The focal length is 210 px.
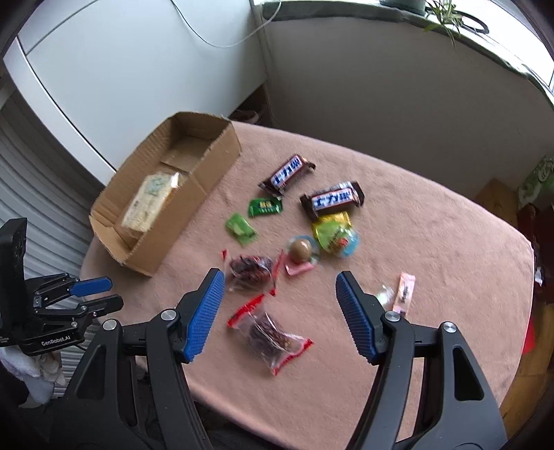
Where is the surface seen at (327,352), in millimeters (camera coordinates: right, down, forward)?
(52, 142, 191)

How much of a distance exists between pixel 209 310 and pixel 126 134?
44.6cm

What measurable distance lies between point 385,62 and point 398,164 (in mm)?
438

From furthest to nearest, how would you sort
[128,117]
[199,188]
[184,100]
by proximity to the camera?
[184,100], [128,117], [199,188]

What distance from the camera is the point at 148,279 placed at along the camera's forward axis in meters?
0.263

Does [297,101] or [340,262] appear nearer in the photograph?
[340,262]

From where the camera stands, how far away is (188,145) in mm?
375

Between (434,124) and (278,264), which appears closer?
(278,264)

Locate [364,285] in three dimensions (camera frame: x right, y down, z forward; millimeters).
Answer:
(97, 75, 218)

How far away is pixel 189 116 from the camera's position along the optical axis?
33.7 cm

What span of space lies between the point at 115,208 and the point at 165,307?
0.216 metres

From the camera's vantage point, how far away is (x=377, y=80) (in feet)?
1.652

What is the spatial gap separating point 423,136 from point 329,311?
703 mm

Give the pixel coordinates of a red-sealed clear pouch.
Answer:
(272, 336)

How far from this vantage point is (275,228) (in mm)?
270

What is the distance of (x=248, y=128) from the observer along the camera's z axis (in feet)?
1.213

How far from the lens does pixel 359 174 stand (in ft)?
0.936

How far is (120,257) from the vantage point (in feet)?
0.751
